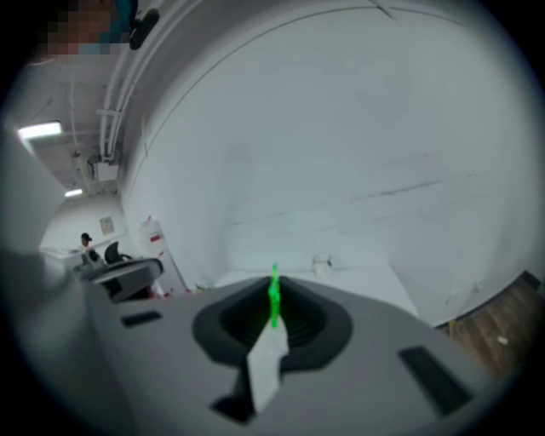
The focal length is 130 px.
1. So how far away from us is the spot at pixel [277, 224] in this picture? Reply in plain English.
About 23.5 inches from the camera.
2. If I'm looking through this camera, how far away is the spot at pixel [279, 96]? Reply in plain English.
Depth: 17.8 inches.
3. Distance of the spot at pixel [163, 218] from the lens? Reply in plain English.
Close to 44.2 inches.
